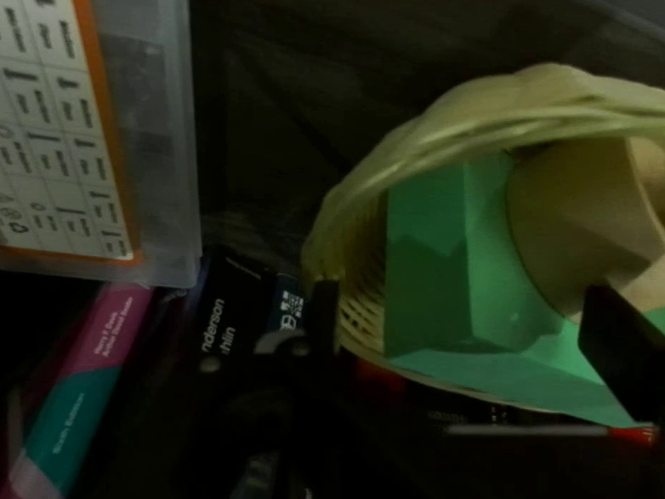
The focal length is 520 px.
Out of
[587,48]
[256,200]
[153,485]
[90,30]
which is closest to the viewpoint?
[153,485]

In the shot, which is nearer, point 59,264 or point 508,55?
point 508,55

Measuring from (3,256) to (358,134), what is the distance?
6.31 inches

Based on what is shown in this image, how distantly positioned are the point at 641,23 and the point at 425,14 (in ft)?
0.215

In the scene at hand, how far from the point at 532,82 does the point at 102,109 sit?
121 mm

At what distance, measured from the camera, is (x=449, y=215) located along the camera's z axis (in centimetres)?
15.8

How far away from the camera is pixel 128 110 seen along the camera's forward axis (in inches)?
6.26

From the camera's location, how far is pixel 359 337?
0.659 ft

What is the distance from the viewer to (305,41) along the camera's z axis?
163 millimetres

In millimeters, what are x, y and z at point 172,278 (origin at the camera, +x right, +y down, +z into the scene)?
(-72, 13, 243)

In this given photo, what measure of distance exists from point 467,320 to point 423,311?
0.017 metres

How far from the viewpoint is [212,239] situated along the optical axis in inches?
10.08

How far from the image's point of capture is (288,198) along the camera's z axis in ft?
0.750

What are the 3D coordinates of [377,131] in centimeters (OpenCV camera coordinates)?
(1.7, -4.4, 19.3)

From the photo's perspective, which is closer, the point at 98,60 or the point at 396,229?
the point at 98,60

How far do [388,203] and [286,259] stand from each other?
3.87 inches

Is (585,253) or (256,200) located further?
(256,200)

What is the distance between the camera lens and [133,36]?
0.453ft

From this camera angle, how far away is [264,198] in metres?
0.229

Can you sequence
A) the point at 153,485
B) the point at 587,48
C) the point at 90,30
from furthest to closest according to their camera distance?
the point at 587,48 > the point at 90,30 > the point at 153,485

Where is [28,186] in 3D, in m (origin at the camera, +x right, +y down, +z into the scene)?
(-0.106, -0.022, 0.190)

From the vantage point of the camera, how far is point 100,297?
24.3cm

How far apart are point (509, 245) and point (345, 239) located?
0.169 feet
